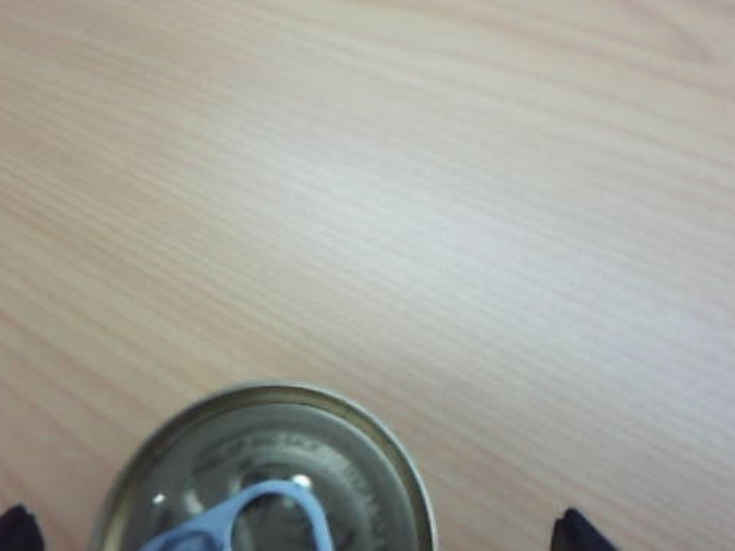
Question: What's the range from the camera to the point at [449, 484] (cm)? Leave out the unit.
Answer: 15.5

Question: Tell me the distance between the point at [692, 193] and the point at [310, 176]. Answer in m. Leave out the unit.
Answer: 0.104

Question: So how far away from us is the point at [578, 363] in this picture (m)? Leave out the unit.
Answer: 0.167

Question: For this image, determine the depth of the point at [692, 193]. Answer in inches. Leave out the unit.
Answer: 7.4

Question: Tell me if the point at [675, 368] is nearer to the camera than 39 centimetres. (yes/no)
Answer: Yes.

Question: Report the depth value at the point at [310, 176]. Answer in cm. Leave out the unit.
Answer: 19.4

